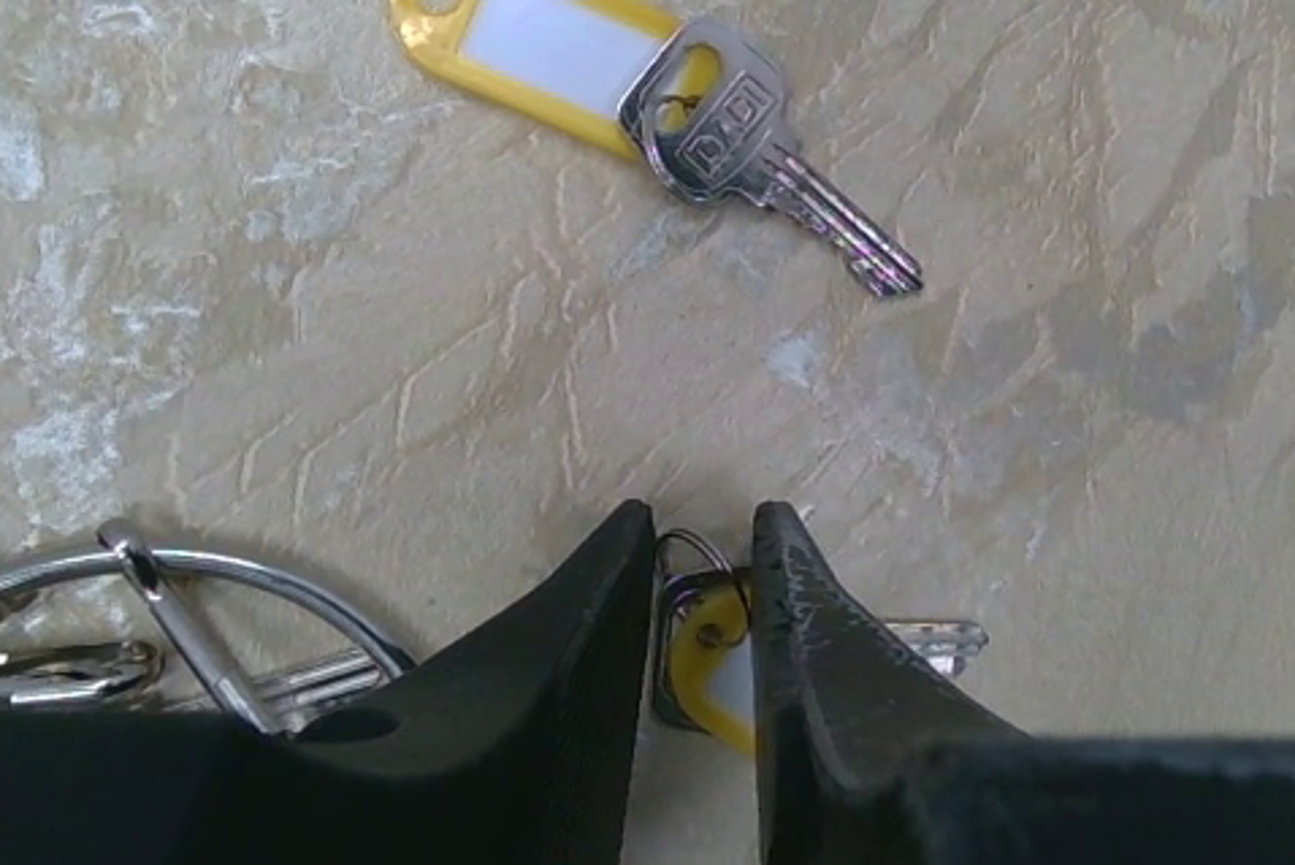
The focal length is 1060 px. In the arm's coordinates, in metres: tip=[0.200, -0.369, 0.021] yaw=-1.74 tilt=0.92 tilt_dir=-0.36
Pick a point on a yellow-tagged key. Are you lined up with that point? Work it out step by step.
Yellow-tagged key: pixel (491, 14)
Where the gripper would land, going straight down: (693, 523)
Gap right in the image: about -0.031 m
Gap up in the image: about 0.072 m
Image right, in the arm's axes = (cos(yaw), sin(yaw)) = (cos(-1.74), sin(-1.74)) = (-0.168, -0.986)
Image up, in the arm's axes = (-sin(yaw), cos(yaw)) = (0.986, -0.168)
Move = gap right * image right + gap up * image up = -0.031 * (-0.168, -0.986) + 0.072 * (0.986, -0.168) = (0.076, 0.018) m
New position = tip + move = (0.200, -0.369) + (0.076, 0.018) = (0.276, -0.351) m
Length of the move = sqrt(0.076^2 + 0.018^2) = 0.078 m
Lined up (within 0.02 m)? 0.078 >= 0.02, so no
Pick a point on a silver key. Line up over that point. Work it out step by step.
Silver key: pixel (732, 145)
Where the gripper would land, going straight down: (693, 523)
Gap right in the image: about 0.004 m
Gap up in the image: about 0.055 m
Image right, in the arm's axes = (cos(yaw), sin(yaw)) = (cos(-1.74), sin(-1.74)) = (-0.168, -0.986)
Image up, in the arm's axes = (-sin(yaw), cos(yaw)) = (0.986, -0.168)
Move = gap right * image right + gap up * image up = 0.004 * (-0.168, -0.986) + 0.055 * (0.986, -0.168) = (0.054, -0.013) m
New position = tip + move = (0.200, -0.369) + (0.054, -0.013) = (0.254, -0.382) m
Length of the move = sqrt(0.054^2 + (-0.013)^2) = 0.056 m
Lined up already (within 0.02 m)? 0.056 >= 0.02, so no
